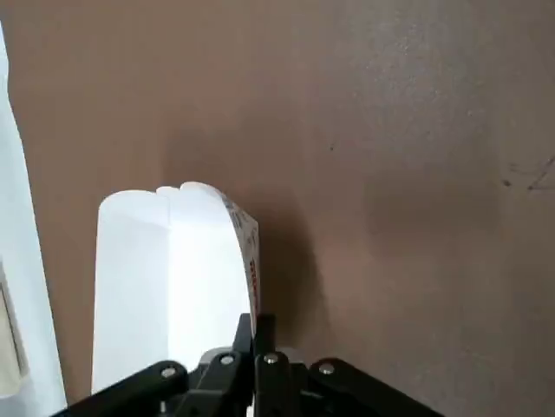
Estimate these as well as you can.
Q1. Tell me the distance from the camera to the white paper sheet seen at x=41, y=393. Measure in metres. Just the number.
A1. 0.359

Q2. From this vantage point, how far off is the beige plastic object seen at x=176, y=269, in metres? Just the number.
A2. 0.209

